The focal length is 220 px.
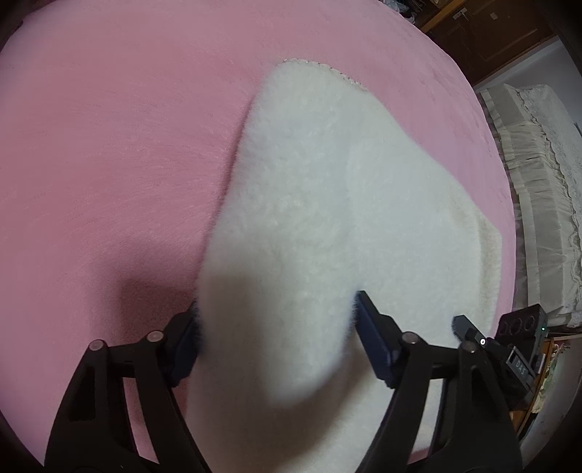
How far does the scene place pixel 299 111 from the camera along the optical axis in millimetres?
118

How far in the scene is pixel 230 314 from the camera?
0.087m

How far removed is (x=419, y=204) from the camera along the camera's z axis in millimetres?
154

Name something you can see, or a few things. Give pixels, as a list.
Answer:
- pink bed (108, 145)
- white fleece (327, 203)

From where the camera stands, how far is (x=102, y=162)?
8.9 cm

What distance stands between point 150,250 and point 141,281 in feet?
0.055

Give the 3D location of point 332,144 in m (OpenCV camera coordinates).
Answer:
(0.026, -0.053, 0.121)

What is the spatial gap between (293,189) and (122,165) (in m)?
0.096

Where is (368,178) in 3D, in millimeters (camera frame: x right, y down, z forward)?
(51, -36, 132)

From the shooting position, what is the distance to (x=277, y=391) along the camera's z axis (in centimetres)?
7.9

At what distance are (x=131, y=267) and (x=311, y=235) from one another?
0.090 m

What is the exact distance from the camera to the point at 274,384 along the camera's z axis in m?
0.080

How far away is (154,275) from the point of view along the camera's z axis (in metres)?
0.094

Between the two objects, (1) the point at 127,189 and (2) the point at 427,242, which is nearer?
(1) the point at 127,189

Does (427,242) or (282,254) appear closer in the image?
(282,254)

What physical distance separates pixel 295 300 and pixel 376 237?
6.8 centimetres

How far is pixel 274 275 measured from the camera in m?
0.092
